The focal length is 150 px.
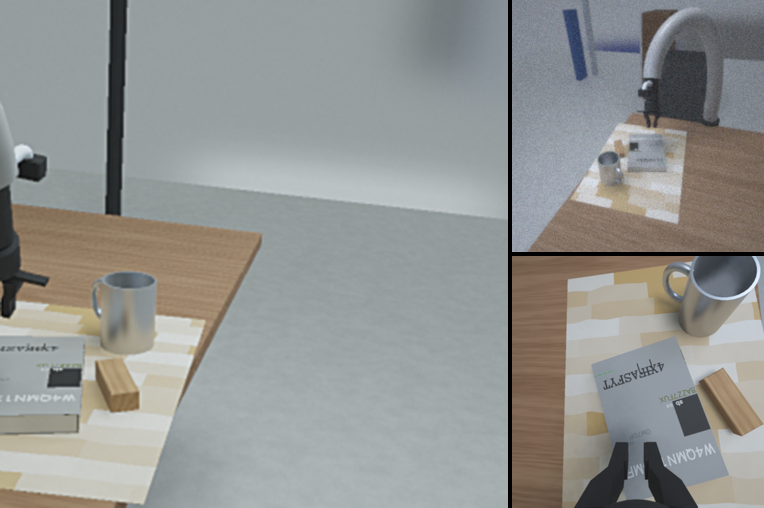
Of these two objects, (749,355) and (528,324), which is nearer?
(749,355)

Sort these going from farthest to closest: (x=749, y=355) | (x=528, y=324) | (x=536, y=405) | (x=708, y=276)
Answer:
(x=528, y=324), (x=536, y=405), (x=749, y=355), (x=708, y=276)

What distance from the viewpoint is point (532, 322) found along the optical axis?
286 mm

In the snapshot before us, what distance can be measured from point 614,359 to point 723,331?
0.588 feet

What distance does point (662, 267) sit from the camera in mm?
275

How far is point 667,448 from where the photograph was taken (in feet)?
0.679

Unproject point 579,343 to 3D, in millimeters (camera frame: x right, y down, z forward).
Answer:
(-103, -67, 269)

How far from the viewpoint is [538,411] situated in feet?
0.847

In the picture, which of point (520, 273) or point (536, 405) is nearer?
point (536, 405)

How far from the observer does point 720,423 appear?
0.741 feet

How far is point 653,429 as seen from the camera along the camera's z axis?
0.213m

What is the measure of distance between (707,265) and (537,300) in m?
0.297

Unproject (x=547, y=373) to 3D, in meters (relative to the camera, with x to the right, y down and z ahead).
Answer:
(-0.158, -0.014, 0.267)

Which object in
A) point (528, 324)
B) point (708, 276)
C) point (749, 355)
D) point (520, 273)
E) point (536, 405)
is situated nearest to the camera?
point (708, 276)

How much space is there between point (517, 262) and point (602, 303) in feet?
0.701

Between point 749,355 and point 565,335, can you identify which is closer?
point 749,355

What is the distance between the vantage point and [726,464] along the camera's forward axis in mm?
217

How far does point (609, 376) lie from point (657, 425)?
9.9 cm

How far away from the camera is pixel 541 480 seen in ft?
0.789

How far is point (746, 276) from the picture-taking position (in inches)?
7.04

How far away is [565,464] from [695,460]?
0.634ft

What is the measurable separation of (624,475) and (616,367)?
0.150m

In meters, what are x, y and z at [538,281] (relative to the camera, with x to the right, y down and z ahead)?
(-0.194, -0.197, 0.299)
